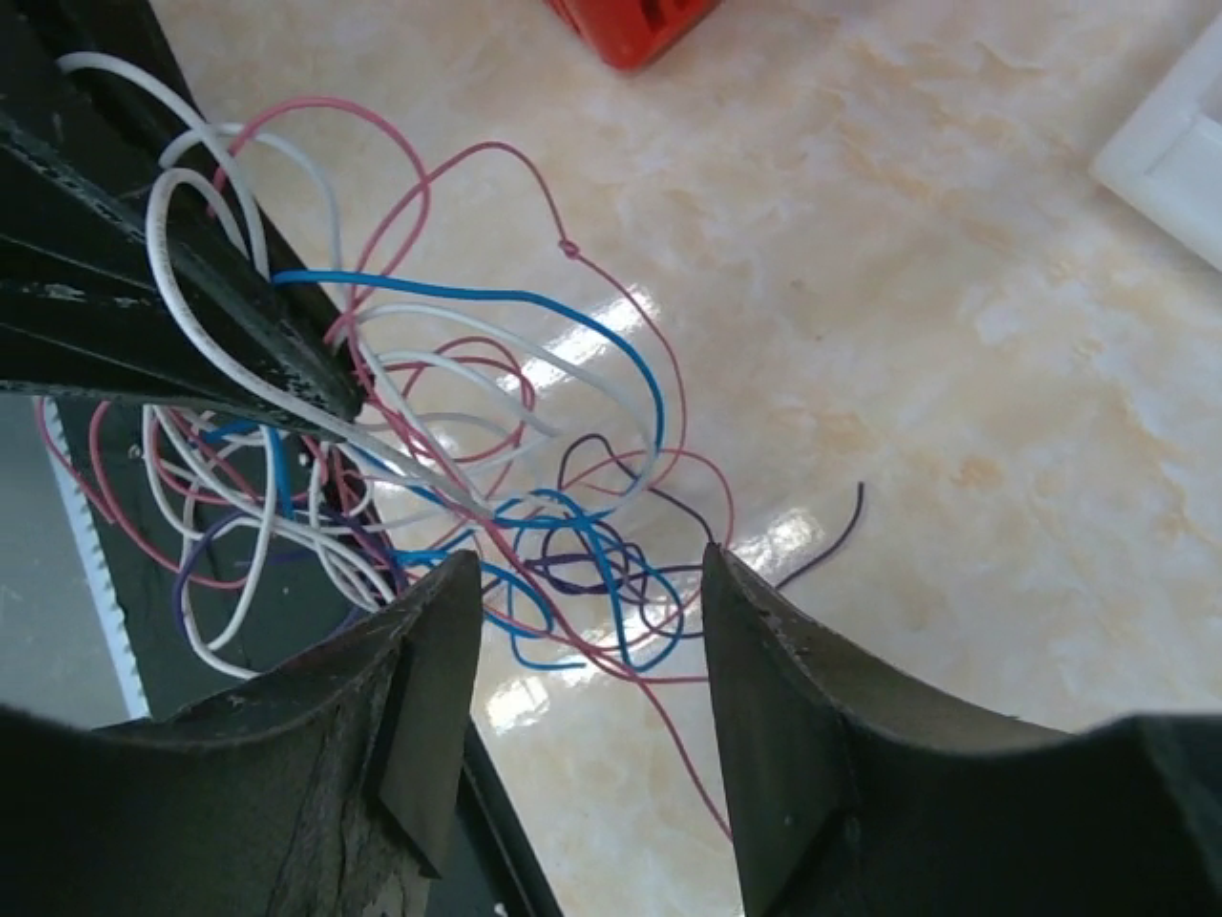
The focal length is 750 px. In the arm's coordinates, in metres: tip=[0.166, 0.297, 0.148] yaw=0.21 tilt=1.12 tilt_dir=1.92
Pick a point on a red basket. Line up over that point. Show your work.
Red basket: pixel (631, 33)
Spot straight below the gripper: (693, 600)
Offset right in the picture ≈ -0.015 m
Offset up in the picture ≈ 0.218 m
Picture right, in the arm's axes = (cos(yaw), sin(yaw)) = (cos(0.21), sin(0.21)) = (0.978, 0.208)
Picture up, in the arm's axes = (-sin(yaw), cos(yaw)) = (-0.208, 0.978)
Move = offset right * picture right + offset up * picture up = -0.015 * (0.978, 0.208) + 0.218 * (-0.208, 0.978) = (-0.060, 0.210) m
New position = tip + move = (0.166, 0.297) + (-0.060, 0.210) = (0.106, 0.507) m
Length of the move = sqrt((-0.060)^2 + 0.210^2) = 0.218 m
Lined up before moving (within 0.02 m)? 0.218 >= 0.02, so no
